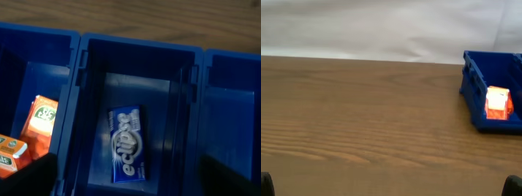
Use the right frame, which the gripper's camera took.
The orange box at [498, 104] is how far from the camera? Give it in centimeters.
Depth: 37.9 cm.
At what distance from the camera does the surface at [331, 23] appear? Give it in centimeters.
58.1 cm, roughly.
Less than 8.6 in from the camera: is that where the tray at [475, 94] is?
No
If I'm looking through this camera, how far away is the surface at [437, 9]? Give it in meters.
Depth: 0.542 m.
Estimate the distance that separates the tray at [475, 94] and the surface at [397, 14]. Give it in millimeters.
roughly 280 mm
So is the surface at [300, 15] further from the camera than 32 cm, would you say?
Yes
